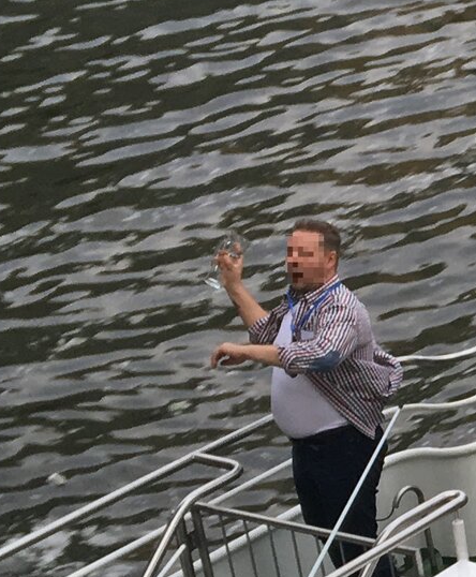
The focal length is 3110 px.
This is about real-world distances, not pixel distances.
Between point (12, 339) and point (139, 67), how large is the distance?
10.2 m

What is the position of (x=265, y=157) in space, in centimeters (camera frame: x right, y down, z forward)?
(26, -126, 2983)

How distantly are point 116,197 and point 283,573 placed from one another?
1483 centimetres

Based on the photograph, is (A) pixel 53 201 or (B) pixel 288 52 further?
(B) pixel 288 52

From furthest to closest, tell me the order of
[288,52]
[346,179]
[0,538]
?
[288,52] > [346,179] > [0,538]

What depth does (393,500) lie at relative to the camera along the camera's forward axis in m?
14.6

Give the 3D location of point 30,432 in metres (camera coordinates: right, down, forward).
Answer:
(-1.49, 1.03, 22.30)

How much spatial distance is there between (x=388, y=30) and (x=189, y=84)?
290 centimetres

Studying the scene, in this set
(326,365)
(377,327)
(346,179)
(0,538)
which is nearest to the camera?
(326,365)

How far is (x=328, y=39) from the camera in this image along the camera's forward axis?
34791mm

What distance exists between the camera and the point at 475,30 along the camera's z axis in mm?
34956

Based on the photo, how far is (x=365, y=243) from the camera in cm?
2677

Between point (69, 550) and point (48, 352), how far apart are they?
464 cm

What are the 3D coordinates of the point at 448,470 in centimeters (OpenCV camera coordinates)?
(105, 91, 1554)

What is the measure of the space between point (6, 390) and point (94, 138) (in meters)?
8.27

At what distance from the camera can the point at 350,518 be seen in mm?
13118

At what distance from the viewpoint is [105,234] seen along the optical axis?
27542mm

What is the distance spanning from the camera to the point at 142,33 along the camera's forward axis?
3591 centimetres

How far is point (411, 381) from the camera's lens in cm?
2293

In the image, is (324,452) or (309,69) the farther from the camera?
(309,69)

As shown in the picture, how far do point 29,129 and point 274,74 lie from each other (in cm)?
300

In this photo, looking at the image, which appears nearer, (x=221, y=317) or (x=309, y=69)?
(x=221, y=317)

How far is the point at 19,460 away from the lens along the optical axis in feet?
70.9
